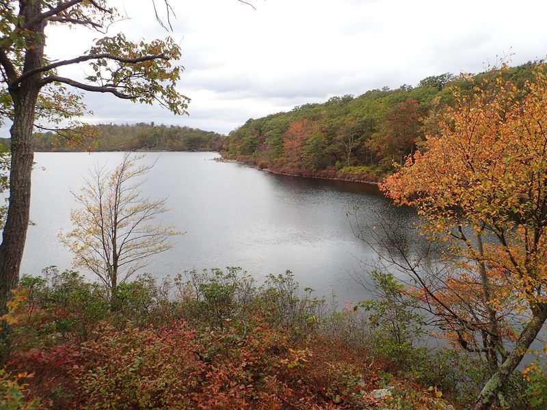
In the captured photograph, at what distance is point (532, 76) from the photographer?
28422mm

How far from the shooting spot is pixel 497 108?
23.4ft

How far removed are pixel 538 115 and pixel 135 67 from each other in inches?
284

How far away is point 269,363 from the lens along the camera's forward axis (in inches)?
232

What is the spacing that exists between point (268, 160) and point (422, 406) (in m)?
66.9

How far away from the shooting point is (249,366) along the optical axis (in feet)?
19.1

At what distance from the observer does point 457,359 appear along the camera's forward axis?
8695mm

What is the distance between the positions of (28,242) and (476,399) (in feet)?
78.0

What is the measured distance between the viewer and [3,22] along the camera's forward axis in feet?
10.7

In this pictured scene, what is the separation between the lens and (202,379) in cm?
529

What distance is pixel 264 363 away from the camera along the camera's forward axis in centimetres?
595

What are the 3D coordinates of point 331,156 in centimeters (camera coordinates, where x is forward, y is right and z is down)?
(5466, 1102, -921)

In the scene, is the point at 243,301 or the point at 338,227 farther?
the point at 338,227

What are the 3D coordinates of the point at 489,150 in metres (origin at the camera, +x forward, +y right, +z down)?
(7.22, 5.39, -1.35)

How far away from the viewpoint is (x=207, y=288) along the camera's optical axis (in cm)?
891

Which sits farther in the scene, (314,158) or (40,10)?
(314,158)

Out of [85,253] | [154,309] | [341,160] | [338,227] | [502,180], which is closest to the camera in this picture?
[502,180]

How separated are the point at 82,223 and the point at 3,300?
12.2 metres

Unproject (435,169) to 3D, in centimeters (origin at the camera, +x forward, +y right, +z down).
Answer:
(912, 510, -111)

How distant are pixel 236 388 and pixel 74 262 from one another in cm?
1456

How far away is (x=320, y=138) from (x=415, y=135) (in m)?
15.9

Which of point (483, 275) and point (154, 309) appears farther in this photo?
point (154, 309)

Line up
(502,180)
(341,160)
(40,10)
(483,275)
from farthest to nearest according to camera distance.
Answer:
(341,160) > (483,275) > (502,180) > (40,10)
